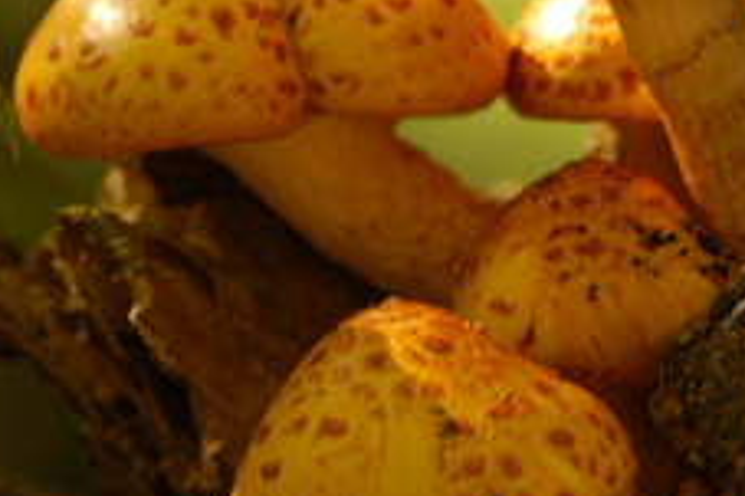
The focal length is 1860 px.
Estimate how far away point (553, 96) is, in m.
0.258
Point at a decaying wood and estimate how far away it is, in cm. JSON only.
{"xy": [257, 300], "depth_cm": 26.2}
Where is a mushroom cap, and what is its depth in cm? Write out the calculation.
Pixel: (251, 31)
Edge pixels: (21, 64), (480, 4)
Apparent span = √((480 - 21)² + (64 - 4)²) = 463 px
Actual span ≈ 6.0 cm
Distance from the camera = focal length × actual span / apparent span = 1860 × 6.0 / 463 = 24.1 cm
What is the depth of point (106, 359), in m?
0.256
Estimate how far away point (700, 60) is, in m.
0.241
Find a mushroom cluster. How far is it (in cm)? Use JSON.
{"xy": [402, 37], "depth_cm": 24.2}
